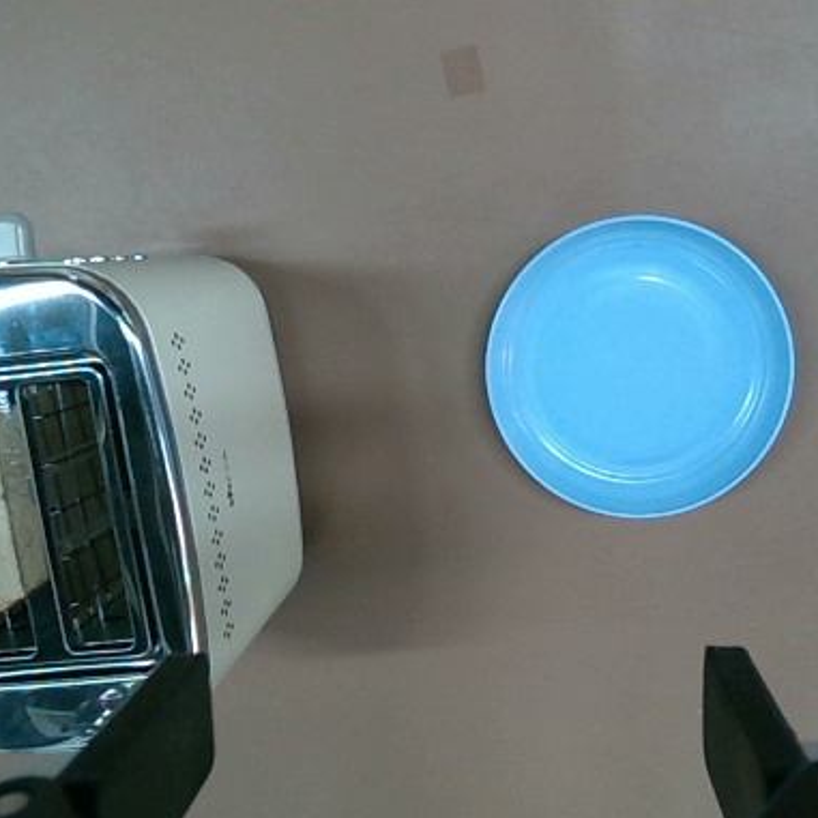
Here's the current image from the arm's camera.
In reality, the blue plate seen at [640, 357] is 200 mm wide.
